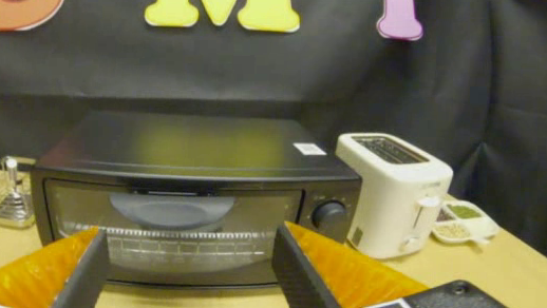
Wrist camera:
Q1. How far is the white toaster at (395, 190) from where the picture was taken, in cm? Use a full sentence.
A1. The z-distance from the camera to the white toaster at (395, 190) is 42.6 cm.

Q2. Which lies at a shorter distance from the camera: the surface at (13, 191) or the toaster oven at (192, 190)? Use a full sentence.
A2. Between the surface at (13, 191) and the toaster oven at (192, 190), the one closer to the camera is the toaster oven at (192, 190).

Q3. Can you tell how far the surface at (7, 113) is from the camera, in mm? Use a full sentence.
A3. The camera is separated from the surface at (7, 113) by 549 mm.

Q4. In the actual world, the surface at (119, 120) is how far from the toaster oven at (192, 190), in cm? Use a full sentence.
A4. The 3D distance between the surface at (119, 120) and the toaster oven at (192, 190) comes to 20.4 cm.

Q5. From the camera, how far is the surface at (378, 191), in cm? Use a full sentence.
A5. The surface at (378, 191) appears at a camera distance of 44.7 cm.

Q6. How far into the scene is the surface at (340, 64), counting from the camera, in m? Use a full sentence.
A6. The range from the camera to the surface at (340, 64) is 0.767 m.

